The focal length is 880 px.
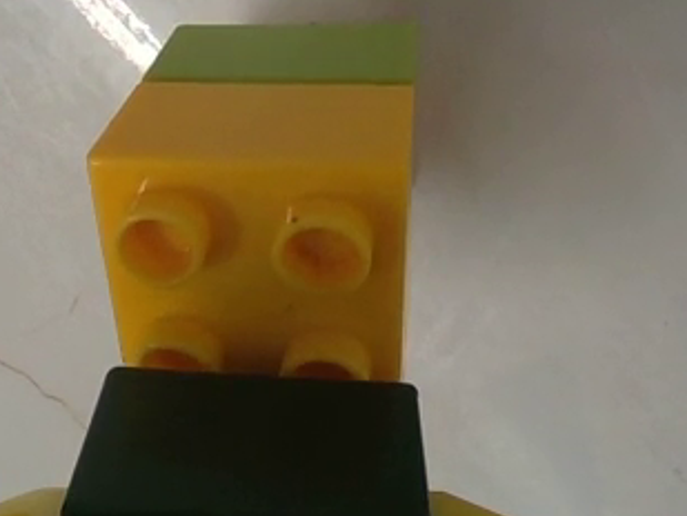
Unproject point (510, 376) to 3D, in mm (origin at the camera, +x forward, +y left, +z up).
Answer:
(194, -35, -25)

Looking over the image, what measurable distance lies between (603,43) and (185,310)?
9.4 cm

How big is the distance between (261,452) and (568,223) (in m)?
0.105

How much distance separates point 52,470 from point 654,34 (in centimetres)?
17.7

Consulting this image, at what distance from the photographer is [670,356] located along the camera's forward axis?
0.187 metres

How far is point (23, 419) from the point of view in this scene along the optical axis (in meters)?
0.218

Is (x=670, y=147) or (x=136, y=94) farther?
(x=670, y=147)

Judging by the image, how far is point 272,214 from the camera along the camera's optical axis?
0.085 meters

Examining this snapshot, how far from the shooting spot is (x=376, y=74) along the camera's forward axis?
10.0 cm

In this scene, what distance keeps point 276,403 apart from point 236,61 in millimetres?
41

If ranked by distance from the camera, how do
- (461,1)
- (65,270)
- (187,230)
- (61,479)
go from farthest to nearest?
(61,479)
(65,270)
(461,1)
(187,230)

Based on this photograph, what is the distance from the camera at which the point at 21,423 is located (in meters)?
0.218

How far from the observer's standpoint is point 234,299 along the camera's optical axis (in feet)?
0.300

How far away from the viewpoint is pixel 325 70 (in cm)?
10.1

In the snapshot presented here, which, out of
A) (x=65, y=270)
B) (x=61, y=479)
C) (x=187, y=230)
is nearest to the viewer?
(x=187, y=230)

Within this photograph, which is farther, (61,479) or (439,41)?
(61,479)

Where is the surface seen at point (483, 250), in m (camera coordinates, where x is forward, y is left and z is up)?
(0.177, -0.027, 0.002)

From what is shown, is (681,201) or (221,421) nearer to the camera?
(221,421)

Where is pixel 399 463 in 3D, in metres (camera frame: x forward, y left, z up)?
(0.083, -0.005, -0.019)

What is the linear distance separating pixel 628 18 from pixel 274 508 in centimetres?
10.8

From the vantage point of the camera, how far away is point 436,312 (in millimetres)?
186

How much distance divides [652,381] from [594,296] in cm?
2.5

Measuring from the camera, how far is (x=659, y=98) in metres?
0.156
